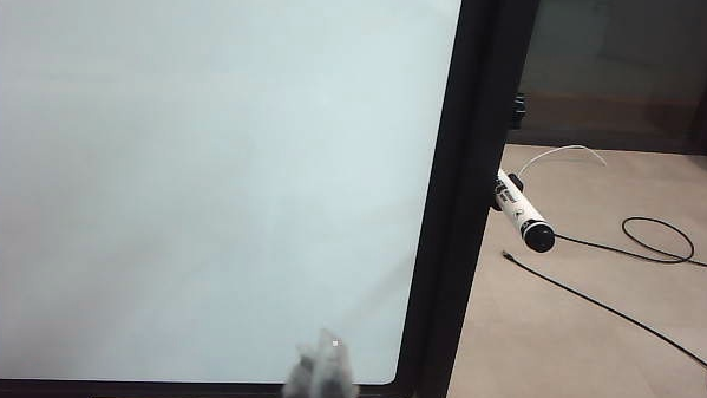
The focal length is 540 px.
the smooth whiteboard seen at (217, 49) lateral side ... Left
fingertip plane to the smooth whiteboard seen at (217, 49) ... 20.4 centimeters
